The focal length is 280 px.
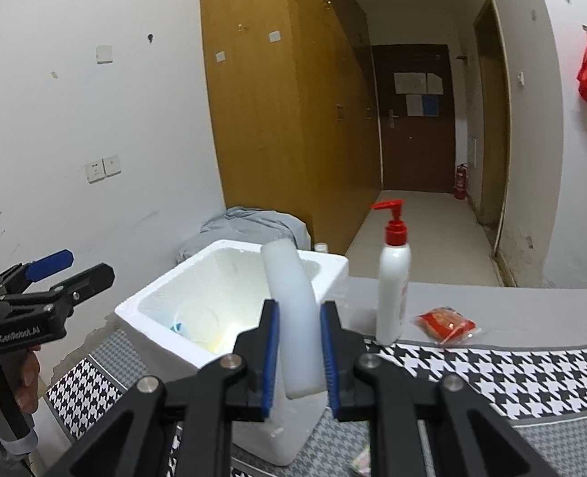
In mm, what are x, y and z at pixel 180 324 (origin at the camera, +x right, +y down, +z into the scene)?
(-129, 98, 288)

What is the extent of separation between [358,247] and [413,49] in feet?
9.060

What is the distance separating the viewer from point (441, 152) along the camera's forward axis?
316.3 cm

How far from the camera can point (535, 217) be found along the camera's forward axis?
105.0 cm

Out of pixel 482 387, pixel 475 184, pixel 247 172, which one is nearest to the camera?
pixel 482 387

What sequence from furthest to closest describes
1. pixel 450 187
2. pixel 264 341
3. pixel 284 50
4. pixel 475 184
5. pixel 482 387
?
pixel 450 187, pixel 475 184, pixel 284 50, pixel 482 387, pixel 264 341

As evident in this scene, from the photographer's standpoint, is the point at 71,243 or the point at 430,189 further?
the point at 430,189

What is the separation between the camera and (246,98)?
4.467ft

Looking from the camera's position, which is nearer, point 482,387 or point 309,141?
point 482,387

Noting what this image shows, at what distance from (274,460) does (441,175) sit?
3824 mm

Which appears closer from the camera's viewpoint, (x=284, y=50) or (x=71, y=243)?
(x=71, y=243)

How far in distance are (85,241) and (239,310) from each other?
961 mm

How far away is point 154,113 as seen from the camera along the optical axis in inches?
45.09

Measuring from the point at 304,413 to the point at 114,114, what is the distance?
1297 mm

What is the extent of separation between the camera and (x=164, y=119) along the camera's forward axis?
3.957 feet

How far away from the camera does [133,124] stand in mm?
1050

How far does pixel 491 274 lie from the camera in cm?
158.7

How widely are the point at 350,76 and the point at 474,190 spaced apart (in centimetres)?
186.0

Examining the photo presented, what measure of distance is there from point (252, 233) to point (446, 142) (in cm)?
303.2

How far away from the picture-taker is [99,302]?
3.197 ft

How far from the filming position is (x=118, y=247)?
1067 millimetres

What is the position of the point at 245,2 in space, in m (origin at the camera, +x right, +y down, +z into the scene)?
(-0.272, -1.304, 1.095)

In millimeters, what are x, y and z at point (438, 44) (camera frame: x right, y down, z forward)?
(1850, -2499, 2531)
